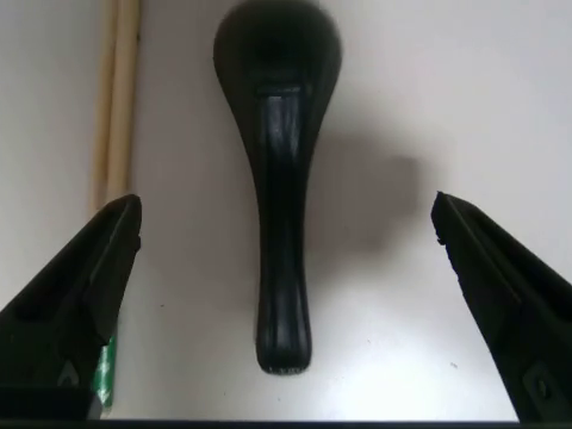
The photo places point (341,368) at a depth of 179 millimetres.
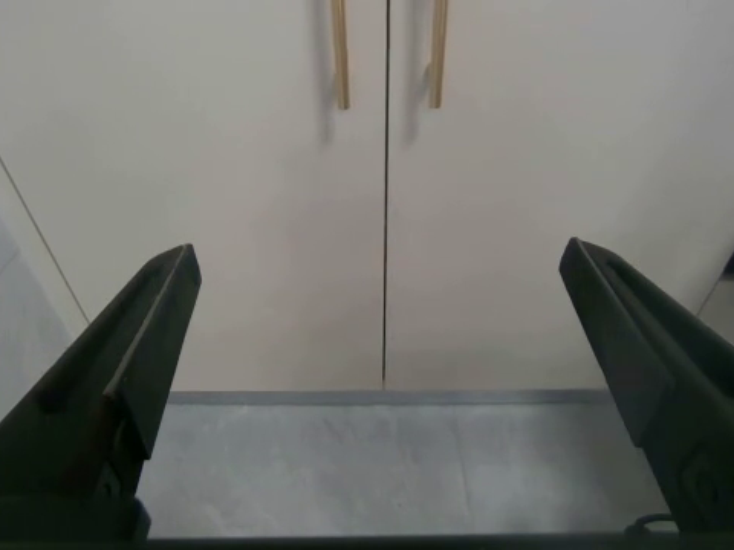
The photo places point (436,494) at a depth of 738 millimetres.
